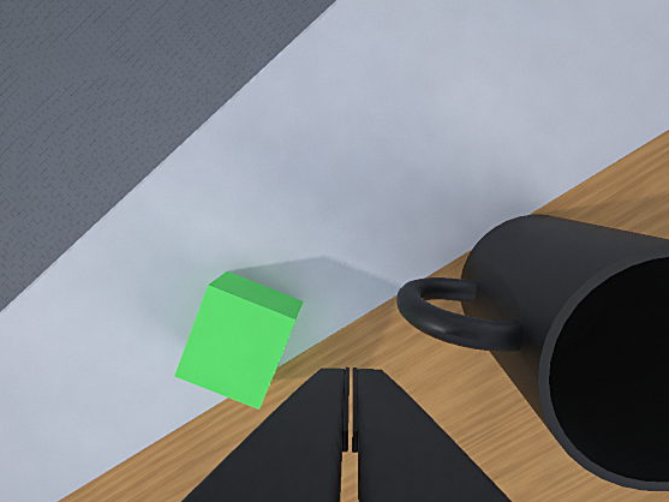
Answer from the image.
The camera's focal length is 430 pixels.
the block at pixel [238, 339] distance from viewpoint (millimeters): 196
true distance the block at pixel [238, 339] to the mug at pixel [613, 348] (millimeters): 168
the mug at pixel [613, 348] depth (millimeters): 191
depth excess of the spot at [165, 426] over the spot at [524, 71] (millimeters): 40
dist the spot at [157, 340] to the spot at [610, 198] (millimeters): 238
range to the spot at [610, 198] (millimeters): 205
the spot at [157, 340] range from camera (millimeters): 230
